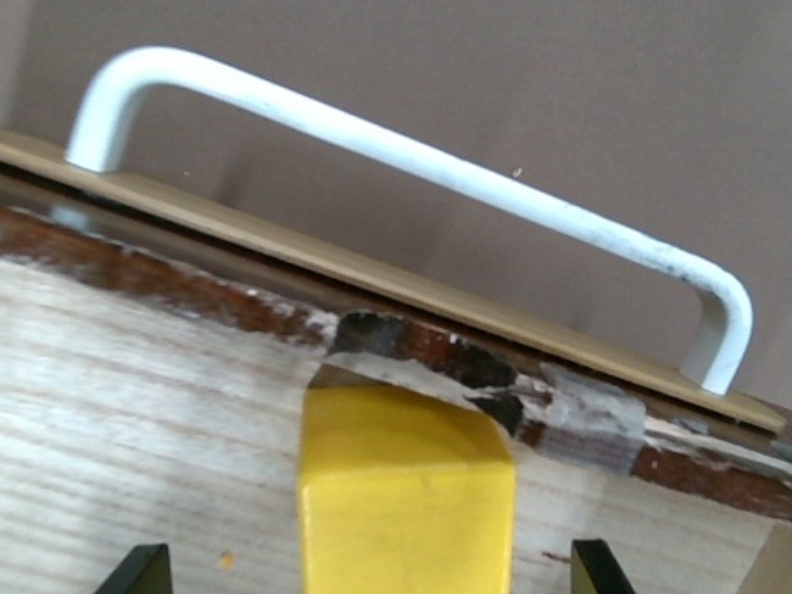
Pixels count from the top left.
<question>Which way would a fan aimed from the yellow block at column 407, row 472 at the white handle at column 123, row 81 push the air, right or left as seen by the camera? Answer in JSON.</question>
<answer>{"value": "left"}</answer>
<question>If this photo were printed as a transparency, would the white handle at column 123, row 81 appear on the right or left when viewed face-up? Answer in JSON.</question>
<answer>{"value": "left"}</answer>
